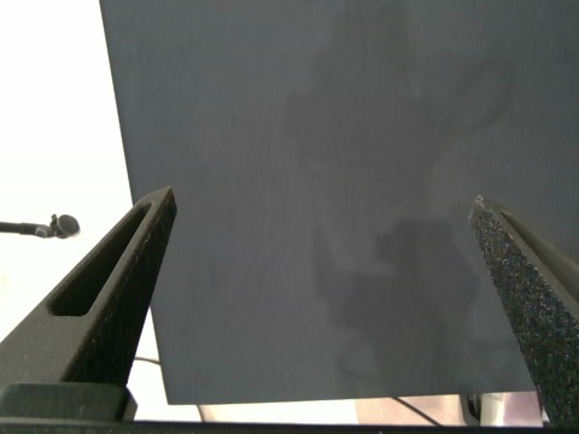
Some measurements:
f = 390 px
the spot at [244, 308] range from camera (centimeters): 37
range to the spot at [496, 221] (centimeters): 11
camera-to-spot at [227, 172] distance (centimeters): 37
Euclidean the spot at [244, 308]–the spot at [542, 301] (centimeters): 30
